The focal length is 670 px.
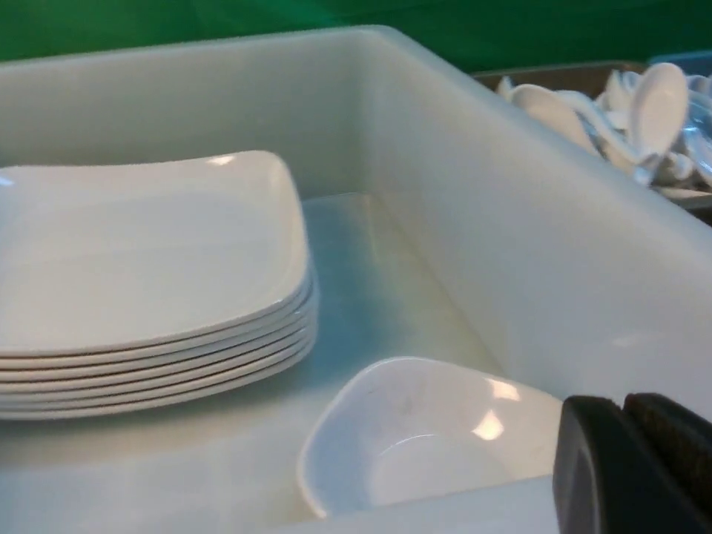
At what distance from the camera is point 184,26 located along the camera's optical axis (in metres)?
0.568

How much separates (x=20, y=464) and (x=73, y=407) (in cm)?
4.2

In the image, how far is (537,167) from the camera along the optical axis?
1.126ft

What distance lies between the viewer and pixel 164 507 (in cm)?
32.5

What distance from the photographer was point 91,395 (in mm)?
345

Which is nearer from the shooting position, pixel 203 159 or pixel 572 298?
pixel 572 298

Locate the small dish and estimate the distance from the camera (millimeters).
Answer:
[416,430], 357 millimeters

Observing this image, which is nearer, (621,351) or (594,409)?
(594,409)

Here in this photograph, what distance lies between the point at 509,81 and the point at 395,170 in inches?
6.53

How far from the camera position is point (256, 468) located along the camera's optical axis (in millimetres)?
345

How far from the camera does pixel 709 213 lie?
40.8 cm

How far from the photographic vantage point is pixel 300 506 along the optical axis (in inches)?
12.78

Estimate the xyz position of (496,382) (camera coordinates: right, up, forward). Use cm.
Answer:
(7.4, -6.1, 35.4)

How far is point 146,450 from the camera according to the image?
0.357 meters

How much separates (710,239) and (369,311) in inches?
9.87

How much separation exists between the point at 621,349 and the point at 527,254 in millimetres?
84

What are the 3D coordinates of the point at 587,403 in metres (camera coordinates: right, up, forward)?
(0.038, -0.022, 0.110)

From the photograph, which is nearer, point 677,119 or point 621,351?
point 621,351
